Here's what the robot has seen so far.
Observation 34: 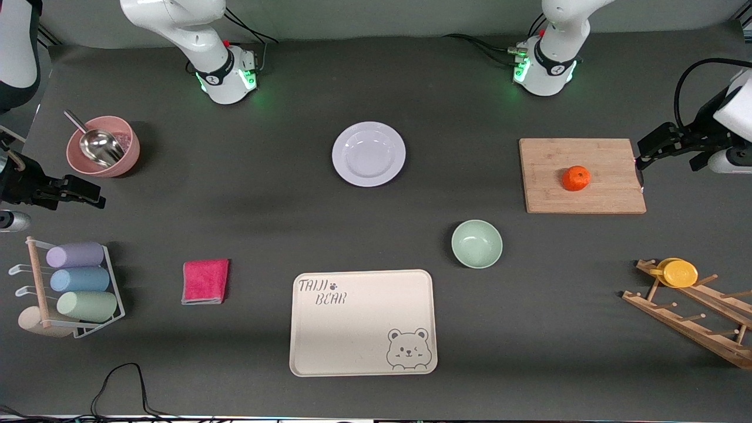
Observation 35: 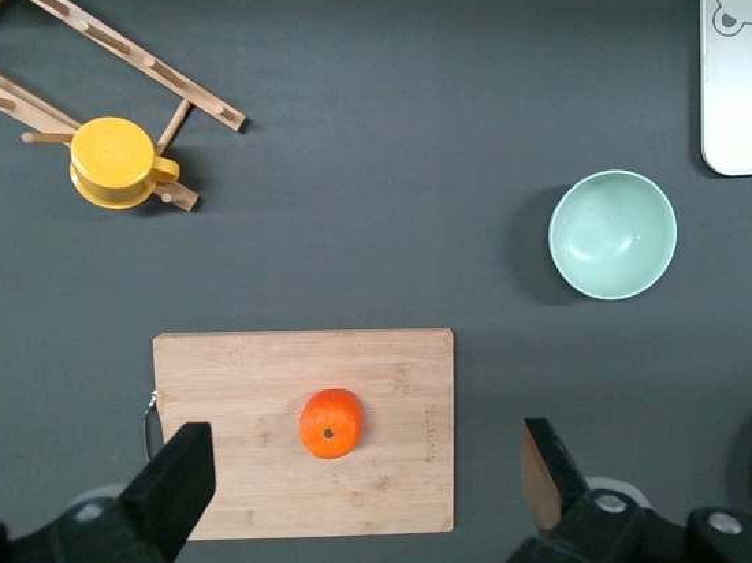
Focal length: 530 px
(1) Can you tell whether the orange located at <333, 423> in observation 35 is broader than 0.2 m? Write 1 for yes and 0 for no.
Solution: 0
